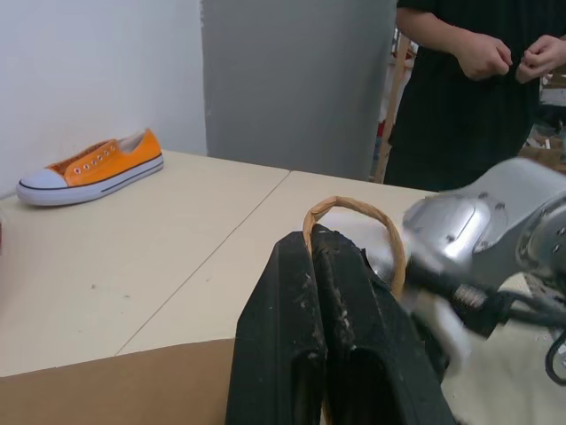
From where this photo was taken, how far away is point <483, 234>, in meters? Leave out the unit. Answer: 0.197
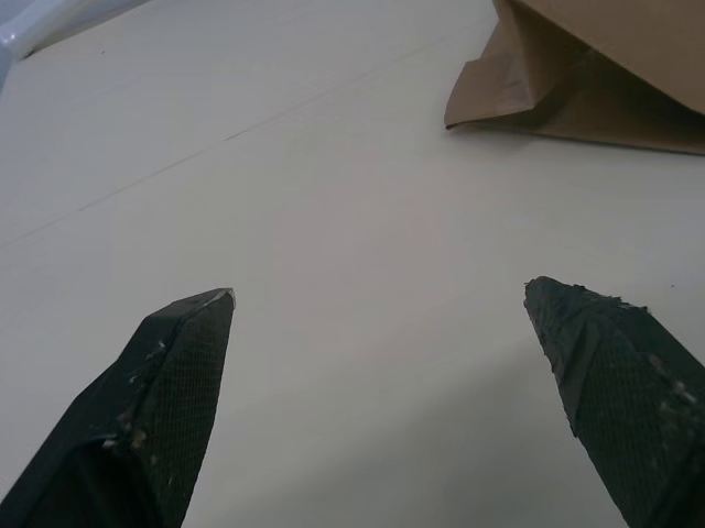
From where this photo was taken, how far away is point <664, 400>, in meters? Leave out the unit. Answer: 0.061
